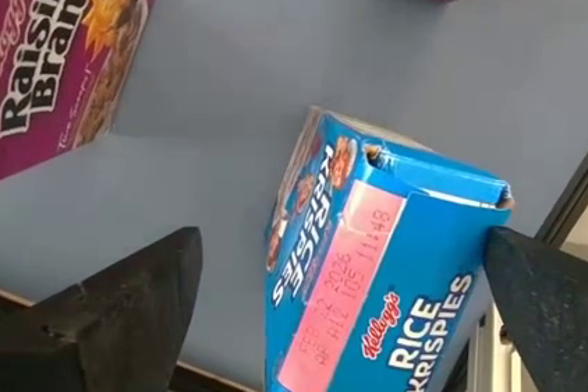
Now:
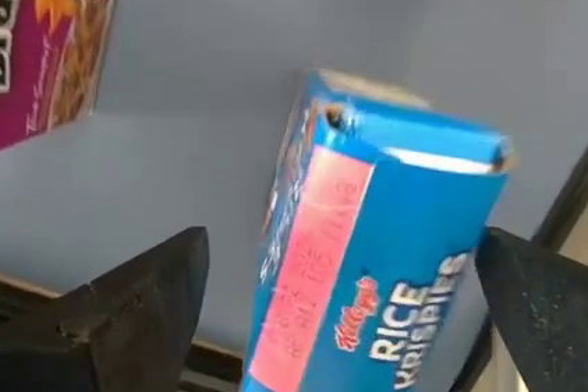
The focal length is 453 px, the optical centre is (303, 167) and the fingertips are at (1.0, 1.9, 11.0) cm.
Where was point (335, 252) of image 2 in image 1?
[368, 271]
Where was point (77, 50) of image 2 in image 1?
[108, 77]
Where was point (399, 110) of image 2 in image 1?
[423, 154]
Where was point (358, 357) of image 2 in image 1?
[379, 365]
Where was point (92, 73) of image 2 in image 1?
[114, 97]
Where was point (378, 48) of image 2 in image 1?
[376, 94]
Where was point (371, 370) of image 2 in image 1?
[388, 377]
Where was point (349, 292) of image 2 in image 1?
[377, 305]
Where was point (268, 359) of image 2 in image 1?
[296, 367]
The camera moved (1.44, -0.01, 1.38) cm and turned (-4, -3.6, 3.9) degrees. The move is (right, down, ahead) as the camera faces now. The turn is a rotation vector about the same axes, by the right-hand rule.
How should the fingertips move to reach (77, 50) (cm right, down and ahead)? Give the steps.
Match in image 1: (108, 77)
Lens distortion: small
Without the rotation = (108, 77) rotated by (4, 3.6, -3.9) degrees = (132, 59)
Parallax in x = 132 - 77 = 55 px
Pixels from centre = 132 - 303 = -171 px
Depth = (focal length * move right - pixels from centre * move ahead) / parallax = (453 * 1.44 - (-171) * 1.38) / 55 = (652.32 - (-235.98)) / 55 = 888.3 / 55 = 16.2 cm
Right of the camera = (x - centre x) * depth / focal length = (77 - 303) * 16.2 / 453 = -8.1 cm
Down from the camera = (y - centre y) * depth / focal length = (50 - 167) * 16.2 / 453 = -4.2 cm
From the fingertips = (right, down, depth) - fingertips = (-8.1, -4.2, 16.2) - (1.0, 1.9, 11.0) = (-9.1, -6.1, 5.2) cm
Is that point where the fingertips would close? no
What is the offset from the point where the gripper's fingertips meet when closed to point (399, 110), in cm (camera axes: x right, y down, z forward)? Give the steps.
Match in image 1: (423, 154)
Lens distortion: small
Without the rotation = (423, 154) rotated by (4, 3.6, -3.9) degrees = (452, 112)
Parallax in x = 452 - 399 = 53 px
Pixels from centre = 452 - 303 = 149 px
Depth = (focal length * move right - pixels from centre * move ahead) / parallax = (453 * 1.44 - 149 * 1.38) / 53 = (652.32 - 205.62) / 53 = 446.7 / 53 = 8.4 cm
Right of the camera = (x - centre x) * depth / focal length = (399 - 303) * 8.4 / 453 = 1.8 cm
Down from the camera = (y - centre y) * depth / focal length = (110 - 167) * 8.4 / 453 = -1.1 cm
From the fingertips = (right, down, depth) - fingertips = (1.8, -1.1, 8.4) - (1.0, 1.9, 11.0) = (0.8, -3.0, -2.6) cm
Is that point where the fingertips would close? no
